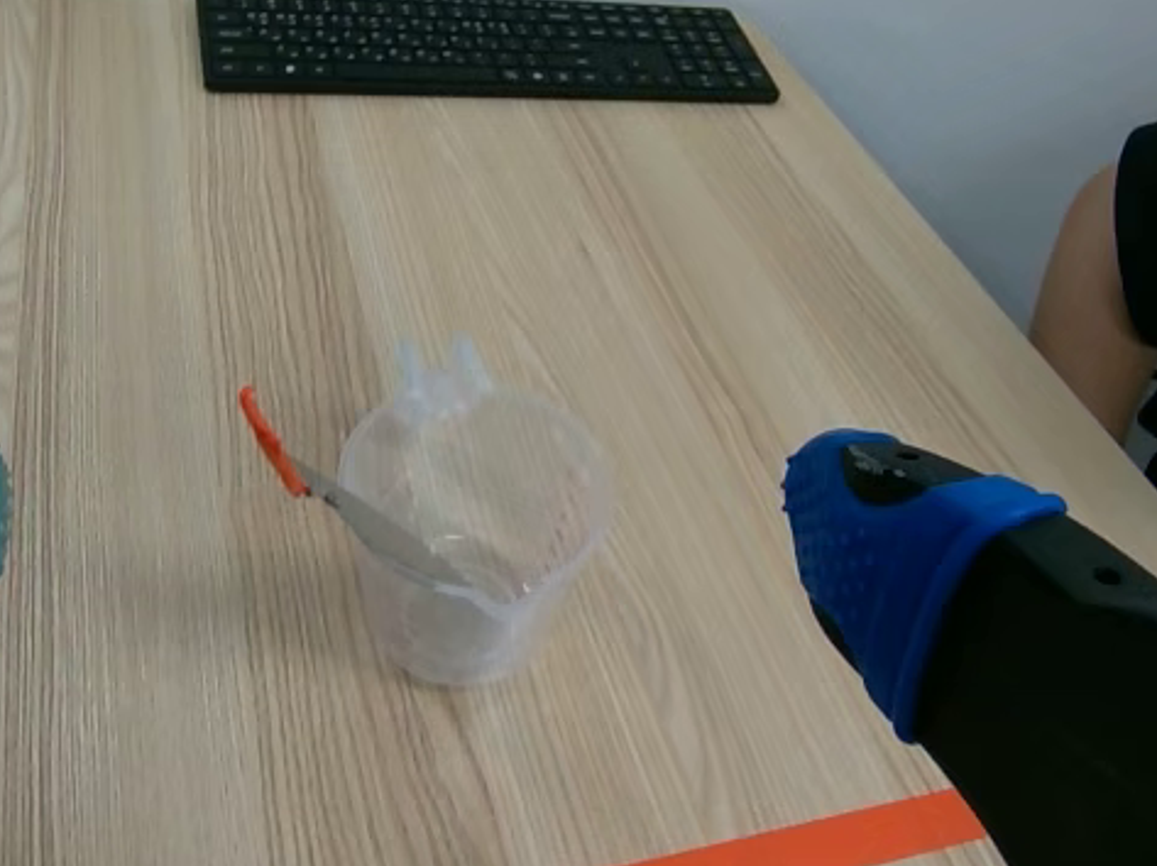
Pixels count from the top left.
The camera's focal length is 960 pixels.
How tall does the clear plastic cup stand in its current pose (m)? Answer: 0.081
